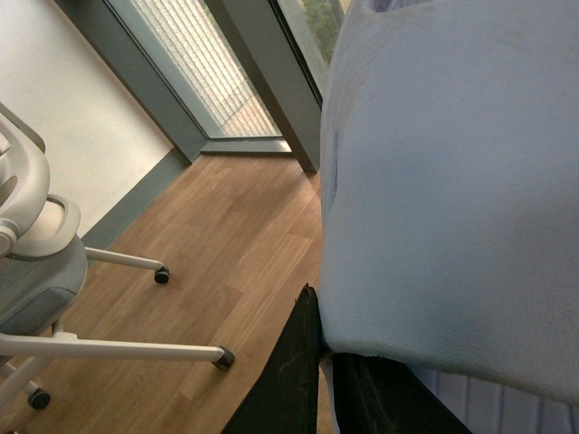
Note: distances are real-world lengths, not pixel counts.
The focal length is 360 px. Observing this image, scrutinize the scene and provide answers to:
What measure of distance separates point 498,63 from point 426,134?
0.070 ft

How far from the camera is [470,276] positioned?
64mm

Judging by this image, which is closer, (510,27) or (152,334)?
(510,27)

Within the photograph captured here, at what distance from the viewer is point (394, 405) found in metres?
0.06

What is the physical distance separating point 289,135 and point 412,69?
1.09 meters

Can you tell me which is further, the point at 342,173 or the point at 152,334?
the point at 152,334

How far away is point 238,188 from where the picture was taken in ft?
4.87

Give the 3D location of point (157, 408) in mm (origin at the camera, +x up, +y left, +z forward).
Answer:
(-464, 325, 890)

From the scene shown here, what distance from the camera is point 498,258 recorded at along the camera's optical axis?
0.209 feet

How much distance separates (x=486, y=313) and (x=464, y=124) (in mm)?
38

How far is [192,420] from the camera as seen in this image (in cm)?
82.1

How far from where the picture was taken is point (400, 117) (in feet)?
0.27

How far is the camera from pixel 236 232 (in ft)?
4.13

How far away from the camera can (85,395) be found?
1.04 meters

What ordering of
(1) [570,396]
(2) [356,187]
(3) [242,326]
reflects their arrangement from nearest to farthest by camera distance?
(1) [570,396] < (2) [356,187] < (3) [242,326]

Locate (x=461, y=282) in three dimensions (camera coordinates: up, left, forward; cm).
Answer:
(-1.1, -3.1, 6.5)

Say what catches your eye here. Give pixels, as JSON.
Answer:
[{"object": "office chair", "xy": [37, 262]}]
